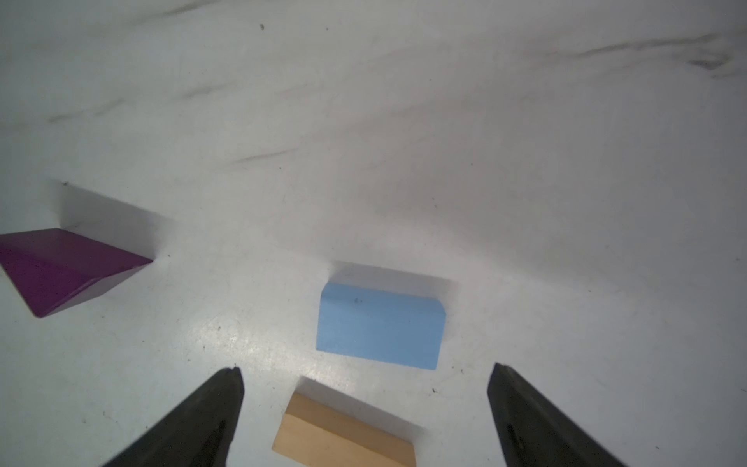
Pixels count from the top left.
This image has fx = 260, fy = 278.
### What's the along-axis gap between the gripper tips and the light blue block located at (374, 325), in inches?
1.2

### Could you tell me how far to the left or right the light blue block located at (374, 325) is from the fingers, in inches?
0.1 right

